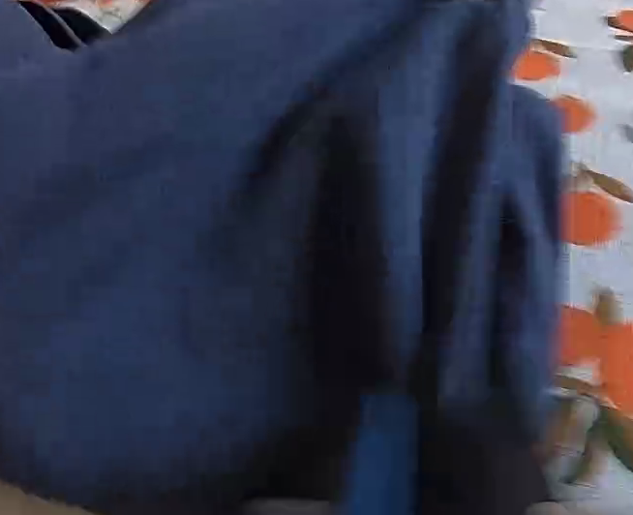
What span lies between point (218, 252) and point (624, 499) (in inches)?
4.36

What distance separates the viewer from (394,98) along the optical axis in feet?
0.42

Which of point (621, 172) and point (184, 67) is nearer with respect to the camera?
point (184, 67)

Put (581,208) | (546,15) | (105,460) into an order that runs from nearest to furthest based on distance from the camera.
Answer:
(105,460)
(581,208)
(546,15)

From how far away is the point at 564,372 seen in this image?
0.474ft

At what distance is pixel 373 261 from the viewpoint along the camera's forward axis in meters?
0.12

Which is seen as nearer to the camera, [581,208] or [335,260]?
[335,260]

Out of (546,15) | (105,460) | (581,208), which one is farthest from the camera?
(546,15)

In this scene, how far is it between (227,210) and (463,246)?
51 mm

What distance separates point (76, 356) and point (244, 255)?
1.70 inches

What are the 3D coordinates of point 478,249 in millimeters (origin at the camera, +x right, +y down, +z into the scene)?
(34, -2, 123)

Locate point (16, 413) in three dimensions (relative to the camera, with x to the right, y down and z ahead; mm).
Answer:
(-66, 33, 116)

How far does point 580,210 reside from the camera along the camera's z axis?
0.17 metres

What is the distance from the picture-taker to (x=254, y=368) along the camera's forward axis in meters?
0.13

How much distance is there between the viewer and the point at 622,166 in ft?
0.58

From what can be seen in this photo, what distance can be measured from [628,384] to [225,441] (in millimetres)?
100

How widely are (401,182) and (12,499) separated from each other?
168 mm

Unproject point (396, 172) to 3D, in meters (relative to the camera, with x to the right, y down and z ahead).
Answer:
(0.016, -0.017, 0.122)

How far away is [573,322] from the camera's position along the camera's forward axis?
0.15 m

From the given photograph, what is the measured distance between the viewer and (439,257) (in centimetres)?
12.3

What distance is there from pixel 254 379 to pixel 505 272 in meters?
0.06

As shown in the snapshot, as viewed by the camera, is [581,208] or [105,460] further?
[581,208]

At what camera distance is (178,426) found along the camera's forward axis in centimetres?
12.2
